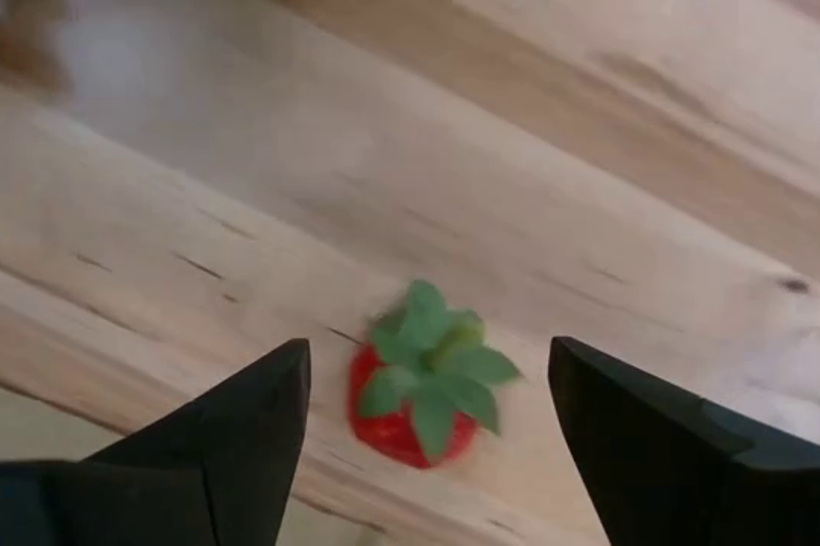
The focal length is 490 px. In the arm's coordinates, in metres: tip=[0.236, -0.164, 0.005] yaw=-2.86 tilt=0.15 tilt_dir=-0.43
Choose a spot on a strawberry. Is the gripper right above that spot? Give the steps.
Strawberry: pixel (418, 385)
Spot straight below the gripper: (439, 324)
Offset right in the picture ≈ -0.004 m
Offset up in the picture ≈ -0.015 m
Picture right, in the arm's axes = (cos(yaw), sin(yaw)) = (cos(-2.86), sin(-2.86)) = (-0.961, -0.278)
Picture up, in the arm's axes = (-sin(yaw), cos(yaw)) = (0.278, -0.961)
Move = offset right × picture right + offset up × picture up = -0.004 × (-0.961, -0.278) + (-0.015) × (0.278, -0.961) = (0.000, 0.016) m
Goal = tip + move = (0.236, -0.164) + (0.000, 0.016) = (0.236, -0.148) m
Length of the move = √(0.000² + 0.016²) = 0.016 m
Lined up (within 0.02 m)? 0.016 < 0.02, so yes
